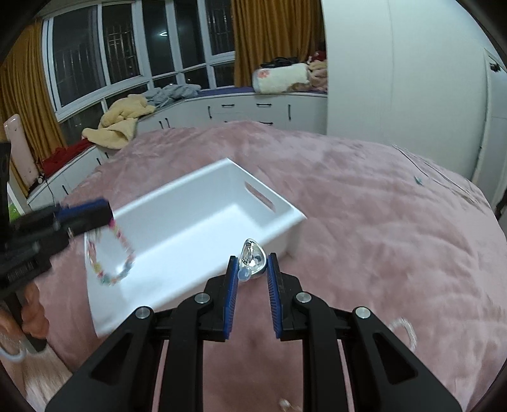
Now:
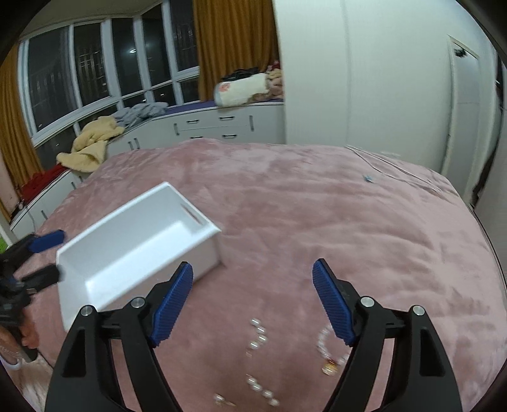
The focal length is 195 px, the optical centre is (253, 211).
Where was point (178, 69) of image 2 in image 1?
[212, 53]
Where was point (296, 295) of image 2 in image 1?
[365, 291]
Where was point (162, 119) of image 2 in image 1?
[195, 101]
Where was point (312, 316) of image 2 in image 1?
[380, 312]
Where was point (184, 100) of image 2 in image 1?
[217, 85]
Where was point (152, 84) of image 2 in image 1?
[184, 66]
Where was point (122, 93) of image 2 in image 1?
[153, 74]
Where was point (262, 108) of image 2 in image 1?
[302, 98]
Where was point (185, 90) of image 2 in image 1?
[219, 75]
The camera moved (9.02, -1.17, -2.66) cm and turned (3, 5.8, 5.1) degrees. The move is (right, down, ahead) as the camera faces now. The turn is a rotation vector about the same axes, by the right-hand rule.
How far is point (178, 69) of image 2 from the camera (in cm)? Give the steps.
Same point in image 1: (212, 53)
Lens distortion: too large to triangulate
Depth by eye ≈ 182.9 cm
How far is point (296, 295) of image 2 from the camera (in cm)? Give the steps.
Same point in image 1: (365, 291)
Lens distortion: too large to triangulate
Depth by eye ≈ 28.1 cm
